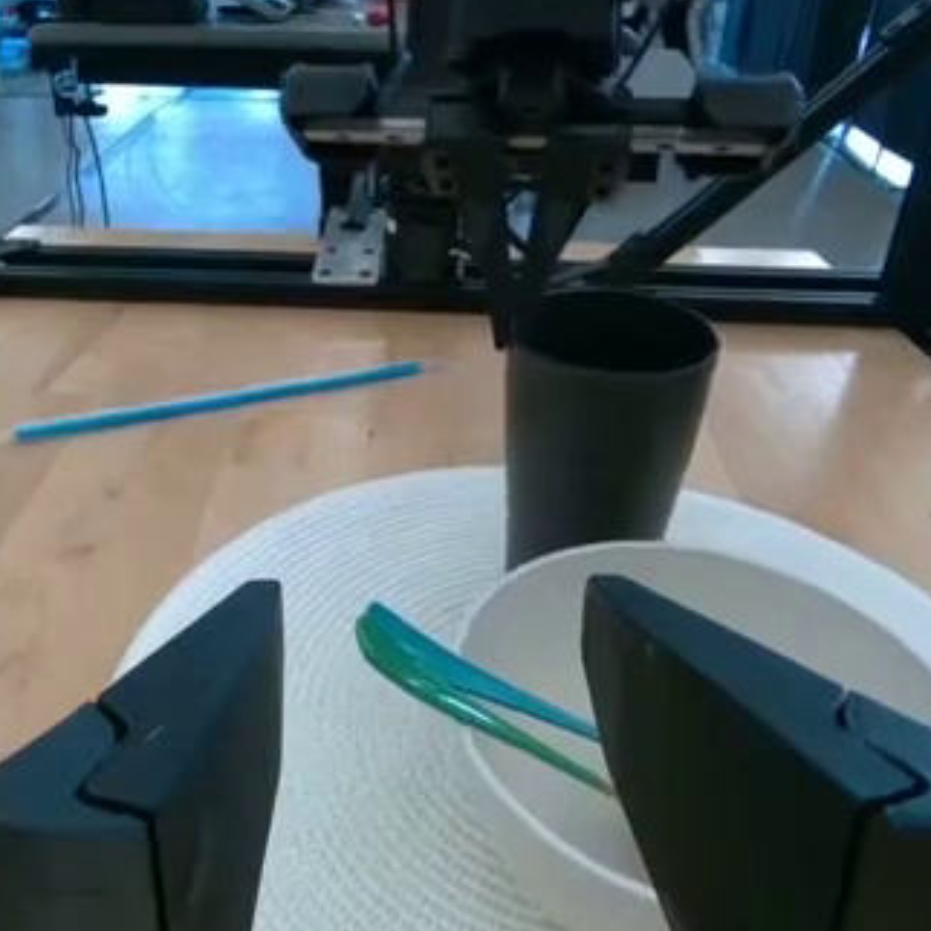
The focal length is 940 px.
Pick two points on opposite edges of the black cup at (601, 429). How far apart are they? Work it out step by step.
Real span ~ 6.8 cm
Edge pixels: (507, 429), (698, 429)
Apparent span = 698 - 507 = 191 px
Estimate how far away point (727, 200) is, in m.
0.662
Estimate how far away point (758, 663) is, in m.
0.081
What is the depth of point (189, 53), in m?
1.055
